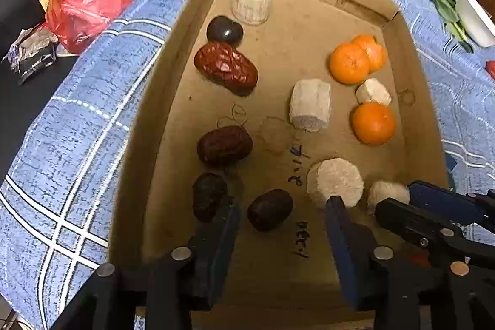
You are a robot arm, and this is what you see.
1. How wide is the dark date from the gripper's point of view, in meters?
0.027 meters
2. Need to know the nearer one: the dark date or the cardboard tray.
the dark date
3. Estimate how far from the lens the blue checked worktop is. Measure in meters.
0.125 meters
